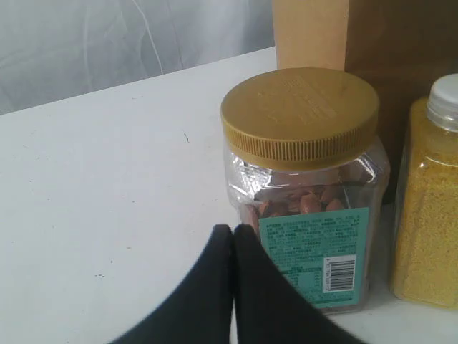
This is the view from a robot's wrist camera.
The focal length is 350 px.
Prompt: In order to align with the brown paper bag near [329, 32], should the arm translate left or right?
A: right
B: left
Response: A

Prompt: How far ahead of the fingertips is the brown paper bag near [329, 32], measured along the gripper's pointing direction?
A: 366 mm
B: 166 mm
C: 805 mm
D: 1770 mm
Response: B

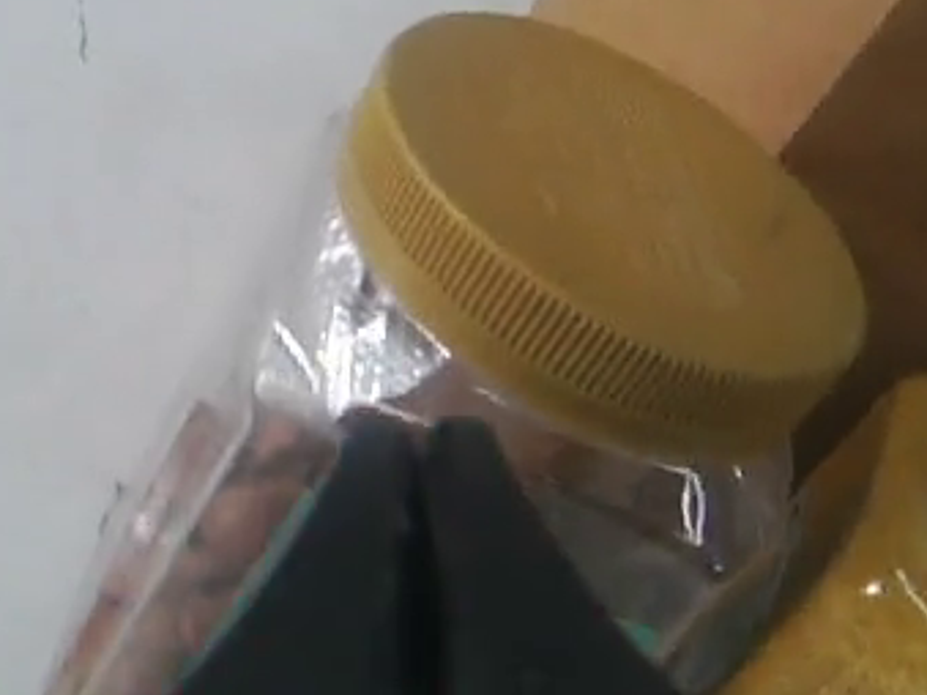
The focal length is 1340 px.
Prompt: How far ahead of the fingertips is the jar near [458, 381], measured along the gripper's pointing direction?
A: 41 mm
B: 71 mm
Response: B

